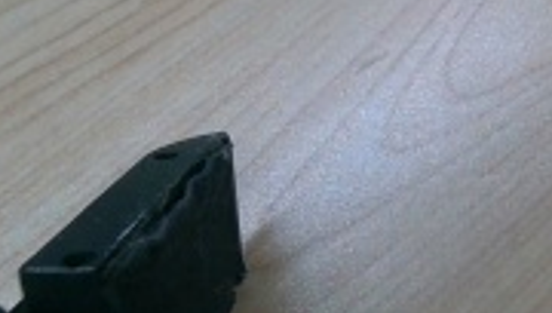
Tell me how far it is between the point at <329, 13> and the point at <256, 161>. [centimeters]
Approximately 3.3cm

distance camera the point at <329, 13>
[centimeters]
Approximately 12.7cm

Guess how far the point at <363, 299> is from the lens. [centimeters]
Approximately 10.1cm

